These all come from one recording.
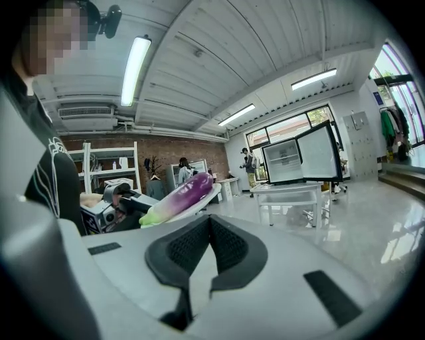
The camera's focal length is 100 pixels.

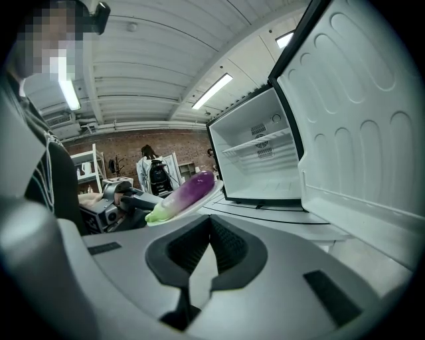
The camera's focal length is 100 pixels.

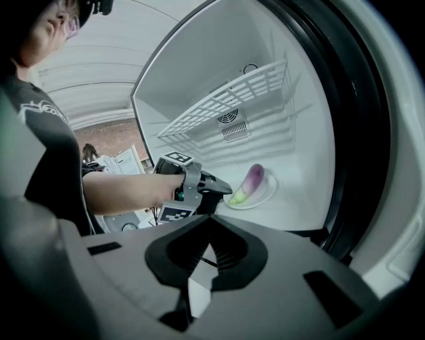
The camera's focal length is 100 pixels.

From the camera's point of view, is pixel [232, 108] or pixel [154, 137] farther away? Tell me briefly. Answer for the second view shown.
Pixel [154, 137] is further away.

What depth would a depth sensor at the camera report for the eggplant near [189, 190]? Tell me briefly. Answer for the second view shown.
I'd say 19 centimetres.

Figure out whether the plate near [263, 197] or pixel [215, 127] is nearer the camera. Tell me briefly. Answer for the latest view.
The plate near [263, 197] is the nearer one.

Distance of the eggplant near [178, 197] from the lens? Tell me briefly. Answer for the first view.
It's roughly 17 centimetres from the lens.

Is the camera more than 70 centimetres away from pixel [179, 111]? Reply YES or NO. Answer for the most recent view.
NO

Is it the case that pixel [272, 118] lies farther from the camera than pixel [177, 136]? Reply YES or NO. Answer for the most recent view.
NO

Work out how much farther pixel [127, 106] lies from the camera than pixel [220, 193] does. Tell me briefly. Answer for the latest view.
Roughly 172 centimetres farther from the camera.

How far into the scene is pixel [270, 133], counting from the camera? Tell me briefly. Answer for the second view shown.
Depth: 51 centimetres.

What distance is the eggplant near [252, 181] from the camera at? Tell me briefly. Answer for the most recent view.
The eggplant near [252, 181] sits about 25 centimetres away.

